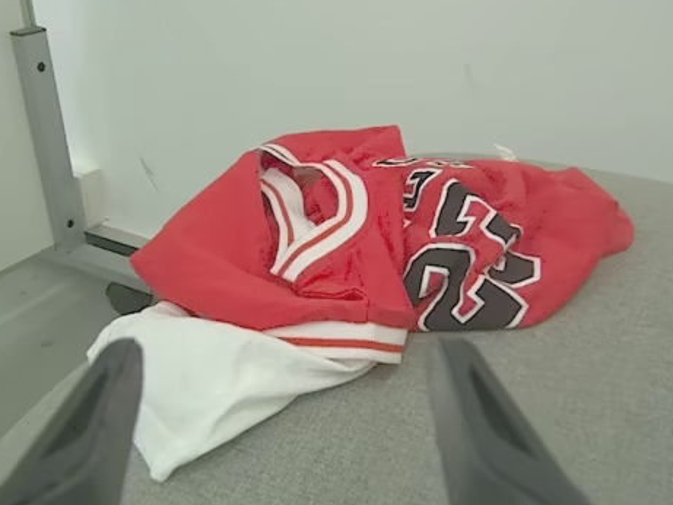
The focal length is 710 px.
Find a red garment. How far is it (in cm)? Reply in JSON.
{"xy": [349, 241], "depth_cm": 35.1}
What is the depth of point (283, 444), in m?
0.293
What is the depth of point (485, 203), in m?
0.355
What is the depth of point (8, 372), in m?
0.996
